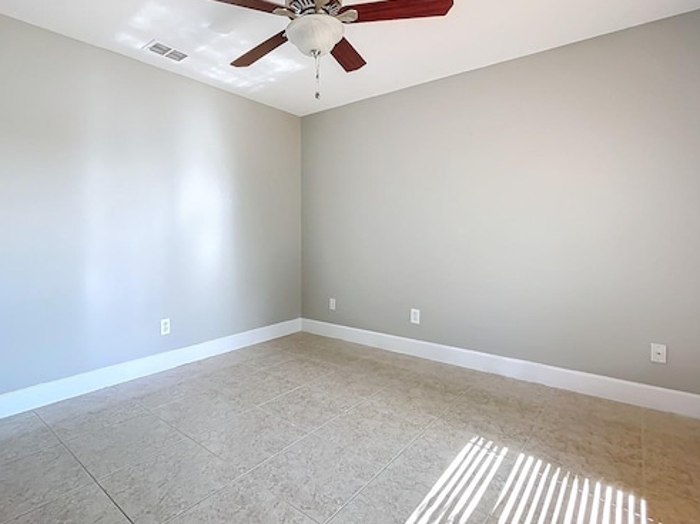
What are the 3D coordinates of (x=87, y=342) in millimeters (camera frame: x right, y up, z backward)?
(-1901, -579, -2465)

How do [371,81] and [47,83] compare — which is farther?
[371,81]

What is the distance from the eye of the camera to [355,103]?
368 cm

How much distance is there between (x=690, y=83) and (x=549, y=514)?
2.57 meters

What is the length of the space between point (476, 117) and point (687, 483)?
2521mm

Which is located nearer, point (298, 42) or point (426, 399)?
point (298, 42)

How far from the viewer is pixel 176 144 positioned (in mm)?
2911

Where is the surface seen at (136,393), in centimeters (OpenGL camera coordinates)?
(-153, -93, -249)

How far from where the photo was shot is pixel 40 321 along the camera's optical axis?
2222 millimetres

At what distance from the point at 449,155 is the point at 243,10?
1994mm

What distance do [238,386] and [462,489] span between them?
1621 millimetres

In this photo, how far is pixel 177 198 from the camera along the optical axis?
2963 millimetres

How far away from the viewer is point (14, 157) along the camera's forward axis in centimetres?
204

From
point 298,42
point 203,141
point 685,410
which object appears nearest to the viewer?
point 298,42

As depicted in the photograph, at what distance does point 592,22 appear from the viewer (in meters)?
2.40

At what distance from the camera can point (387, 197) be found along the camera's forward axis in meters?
3.58

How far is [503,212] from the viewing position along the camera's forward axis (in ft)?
9.90

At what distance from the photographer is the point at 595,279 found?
2.73m

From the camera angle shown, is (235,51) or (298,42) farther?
(235,51)

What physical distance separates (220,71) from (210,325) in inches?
88.9

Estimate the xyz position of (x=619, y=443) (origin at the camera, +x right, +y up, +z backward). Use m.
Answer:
(1.40, -0.95, -2.17)

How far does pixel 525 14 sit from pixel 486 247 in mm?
1632

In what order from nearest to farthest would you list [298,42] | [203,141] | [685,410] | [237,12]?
[298,42], [237,12], [685,410], [203,141]
